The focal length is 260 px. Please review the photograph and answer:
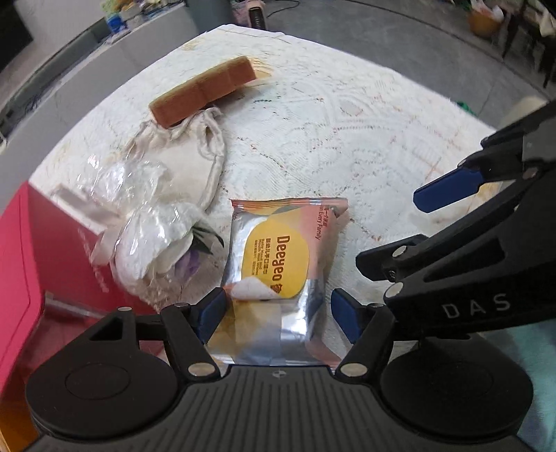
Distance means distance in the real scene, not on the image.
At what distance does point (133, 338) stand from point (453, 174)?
0.175m

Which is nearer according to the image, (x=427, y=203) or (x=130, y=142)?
(x=427, y=203)

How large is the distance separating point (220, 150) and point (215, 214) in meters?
0.069

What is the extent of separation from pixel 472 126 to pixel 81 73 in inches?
65.40

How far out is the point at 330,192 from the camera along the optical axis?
204mm

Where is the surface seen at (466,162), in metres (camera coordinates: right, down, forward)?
(0.109, -0.041, 0.117)

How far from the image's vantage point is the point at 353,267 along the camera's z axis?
0.578 ft

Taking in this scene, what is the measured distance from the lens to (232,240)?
16.6 cm

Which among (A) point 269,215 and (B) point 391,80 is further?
(B) point 391,80

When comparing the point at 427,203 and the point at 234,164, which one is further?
the point at 234,164

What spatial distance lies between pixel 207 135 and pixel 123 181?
0.112 m

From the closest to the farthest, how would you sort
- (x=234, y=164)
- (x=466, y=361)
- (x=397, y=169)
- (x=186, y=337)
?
(x=466, y=361)
(x=186, y=337)
(x=397, y=169)
(x=234, y=164)

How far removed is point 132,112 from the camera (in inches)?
12.34

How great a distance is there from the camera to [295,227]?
0.154 meters

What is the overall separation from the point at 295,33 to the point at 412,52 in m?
0.642

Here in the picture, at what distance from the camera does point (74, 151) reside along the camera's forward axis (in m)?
0.310

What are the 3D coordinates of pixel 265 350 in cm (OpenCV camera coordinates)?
(-0.6, 5.9, 12.4)

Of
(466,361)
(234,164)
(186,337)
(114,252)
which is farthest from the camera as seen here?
(234,164)

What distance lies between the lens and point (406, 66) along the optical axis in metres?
0.896

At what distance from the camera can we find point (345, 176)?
207mm

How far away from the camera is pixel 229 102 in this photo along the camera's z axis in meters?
0.275

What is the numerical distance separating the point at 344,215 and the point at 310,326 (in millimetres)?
100

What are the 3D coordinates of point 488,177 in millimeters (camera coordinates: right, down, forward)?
(118, -32, 108)
